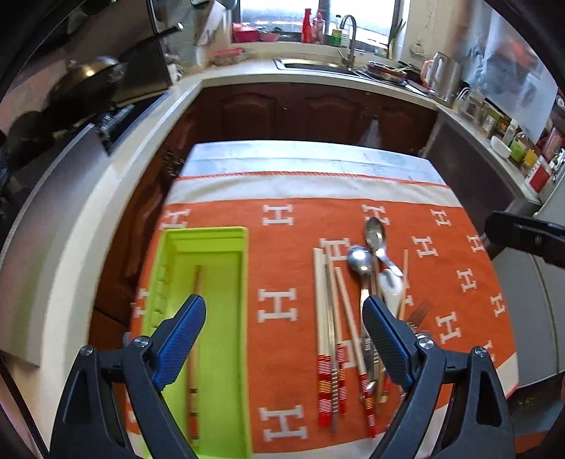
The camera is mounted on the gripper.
depth reading for the surface at <459, 310> (mm)	253
depth of the surface at <358, 138> (mm)	900
depth to the surface at <162, 310> (mm)	234
